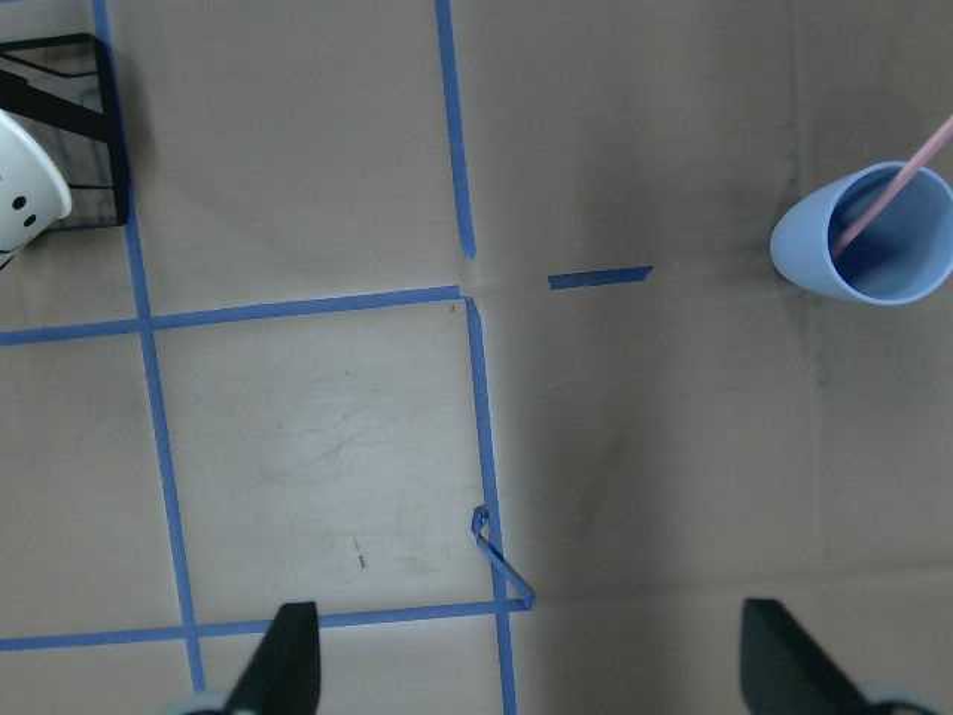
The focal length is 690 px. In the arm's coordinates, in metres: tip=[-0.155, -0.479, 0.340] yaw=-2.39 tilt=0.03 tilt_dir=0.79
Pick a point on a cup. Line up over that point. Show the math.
Cup: pixel (898, 261)
Going straight down, the gripper lands at: (512, 389)
Gap right in the picture ≈ 0.234 m
Gap up in the picture ≈ 0.088 m
Picture right, in the arm's axes = (cos(yaw), sin(yaw)) = (cos(-2.39), sin(-2.39)) = (-0.731, -0.683)
Picture up, in the arm's axes = (-sin(yaw), cos(yaw)) = (0.683, -0.731)
Move = gap right * picture right + gap up * picture up = 0.234 * (-0.731, -0.683) + 0.088 * (0.683, -0.731) = (-0.111, -0.224) m
New position = tip + move = (-0.155, -0.479) + (-0.111, -0.224) = (-0.266, -0.703) m
Length of the move = sqrt((-0.111)^2 + (-0.224)^2) = 0.250 m
Already lined up (within 0.02 m)? 0.250 >= 0.02, so no
